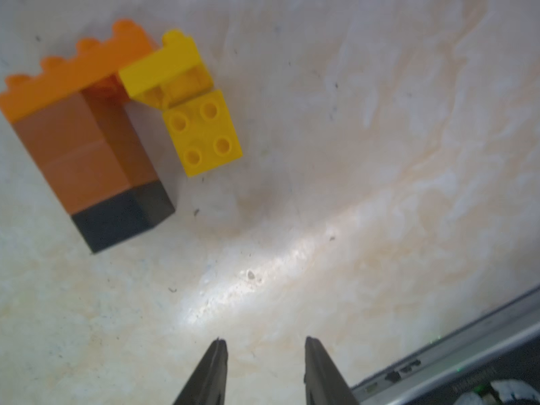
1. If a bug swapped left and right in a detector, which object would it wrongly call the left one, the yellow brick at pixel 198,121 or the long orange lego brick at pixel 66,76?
the yellow brick
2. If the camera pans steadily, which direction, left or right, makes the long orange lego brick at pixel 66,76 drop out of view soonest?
right
